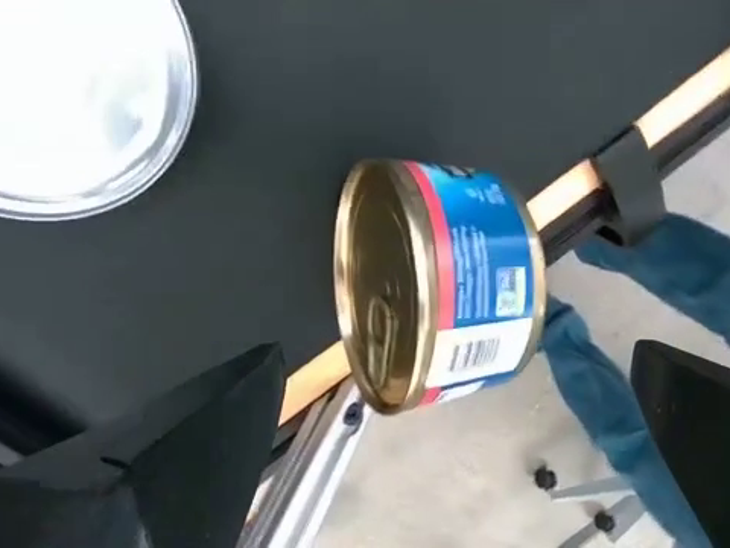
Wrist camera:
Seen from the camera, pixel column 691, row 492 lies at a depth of 8.1 cm.
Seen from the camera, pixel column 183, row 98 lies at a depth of 15.0 cm.
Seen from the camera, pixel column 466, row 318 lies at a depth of 13.2 cm.
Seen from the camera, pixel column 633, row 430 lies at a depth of 72.1 cm.
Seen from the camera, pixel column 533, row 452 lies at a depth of 137.8 cm.
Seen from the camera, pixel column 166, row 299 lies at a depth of 20.0 cm.
